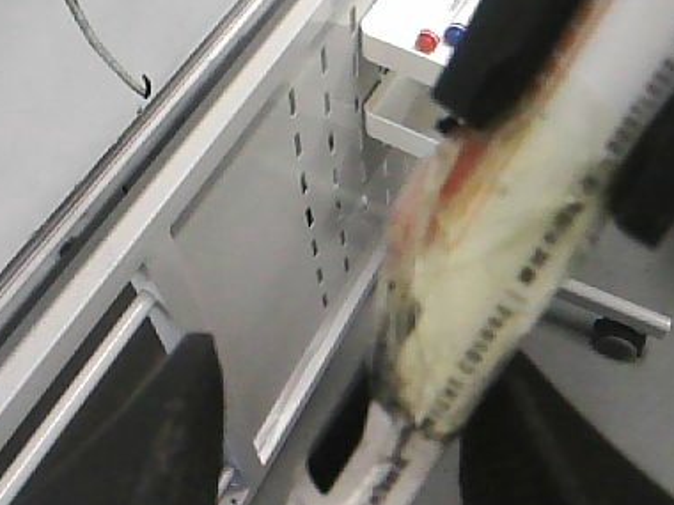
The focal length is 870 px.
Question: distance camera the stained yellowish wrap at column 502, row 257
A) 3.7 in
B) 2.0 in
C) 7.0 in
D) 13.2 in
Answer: A

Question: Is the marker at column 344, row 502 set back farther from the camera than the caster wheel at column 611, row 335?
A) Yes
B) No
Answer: B

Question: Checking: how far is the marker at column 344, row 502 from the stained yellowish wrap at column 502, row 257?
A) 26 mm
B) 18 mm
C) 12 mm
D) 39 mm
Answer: D

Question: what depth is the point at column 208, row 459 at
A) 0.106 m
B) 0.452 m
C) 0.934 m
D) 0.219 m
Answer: A

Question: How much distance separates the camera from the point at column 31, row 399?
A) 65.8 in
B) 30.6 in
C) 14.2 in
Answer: C

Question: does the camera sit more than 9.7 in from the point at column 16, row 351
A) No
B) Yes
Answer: B

